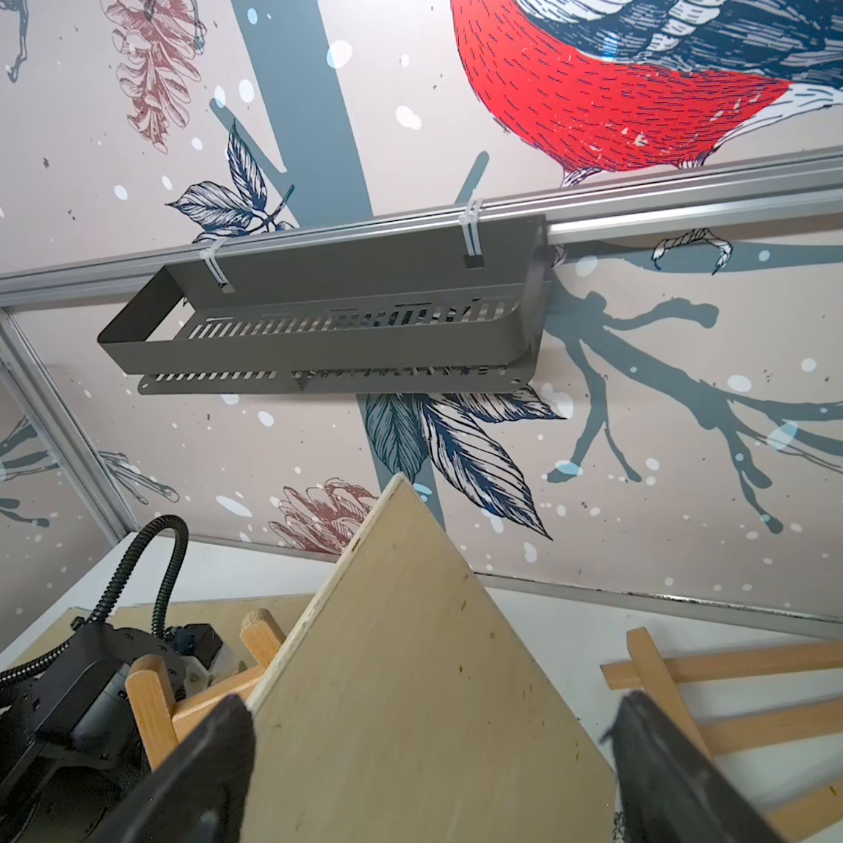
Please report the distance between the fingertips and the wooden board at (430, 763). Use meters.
0.188 meters

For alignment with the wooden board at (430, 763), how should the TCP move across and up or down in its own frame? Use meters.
0.003 meters to the left; 0.164 meters down

